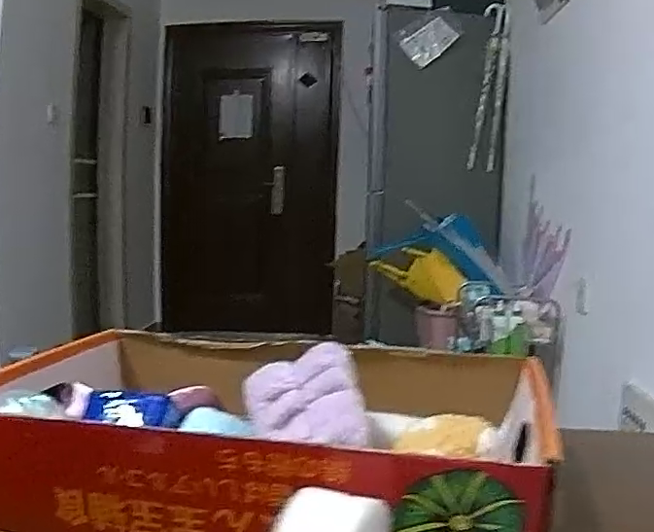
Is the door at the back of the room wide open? No, it's closed
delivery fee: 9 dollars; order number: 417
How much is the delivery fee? 9 dollars
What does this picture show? An open cardboard box holding soft, colorful items sits in the foreground of a room, with a closed door and a tall grey cabinet or fridge behind it.
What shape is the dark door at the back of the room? A tall rectangle
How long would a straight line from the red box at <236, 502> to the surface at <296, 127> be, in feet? 14.9
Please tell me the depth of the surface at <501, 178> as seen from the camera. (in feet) 9.7
